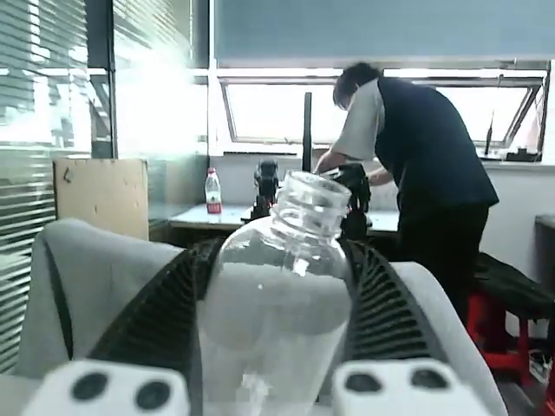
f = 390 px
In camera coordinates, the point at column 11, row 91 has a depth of 33.5 inches.
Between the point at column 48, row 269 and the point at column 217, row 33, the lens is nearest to the point at column 48, row 269.
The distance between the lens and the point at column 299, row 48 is 72.5 inches.
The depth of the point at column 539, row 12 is 67.7 inches.
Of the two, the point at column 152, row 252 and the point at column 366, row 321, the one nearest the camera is the point at column 366, row 321.
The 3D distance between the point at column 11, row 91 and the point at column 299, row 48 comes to 50.8 inches.
